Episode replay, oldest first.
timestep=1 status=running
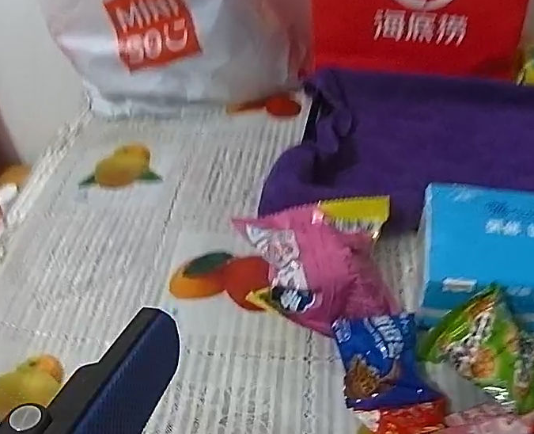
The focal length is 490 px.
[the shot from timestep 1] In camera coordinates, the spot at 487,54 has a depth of 45 centimeters.
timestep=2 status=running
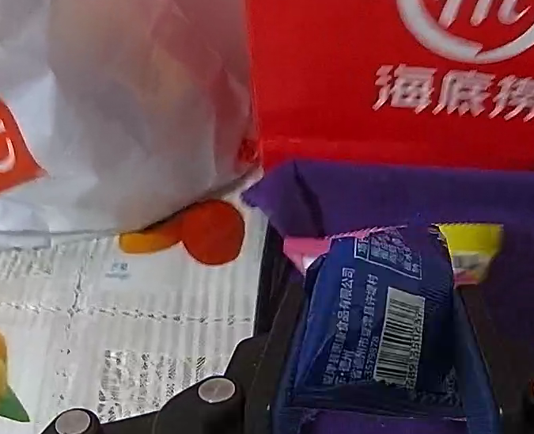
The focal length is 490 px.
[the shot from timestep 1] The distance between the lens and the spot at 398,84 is 48 centimeters.
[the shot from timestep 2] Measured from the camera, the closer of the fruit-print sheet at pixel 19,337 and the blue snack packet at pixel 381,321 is the blue snack packet.
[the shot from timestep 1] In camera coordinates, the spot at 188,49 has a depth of 46 centimeters.
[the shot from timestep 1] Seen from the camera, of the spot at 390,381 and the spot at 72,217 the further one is the spot at 72,217.
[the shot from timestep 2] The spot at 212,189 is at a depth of 31 centimeters.
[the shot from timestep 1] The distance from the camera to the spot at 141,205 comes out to 41 centimeters.
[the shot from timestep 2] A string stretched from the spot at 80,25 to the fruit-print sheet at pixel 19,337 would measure 18 centimeters.
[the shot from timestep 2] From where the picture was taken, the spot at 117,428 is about 8 centimeters away.
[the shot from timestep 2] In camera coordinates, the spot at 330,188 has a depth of 28 centimeters.
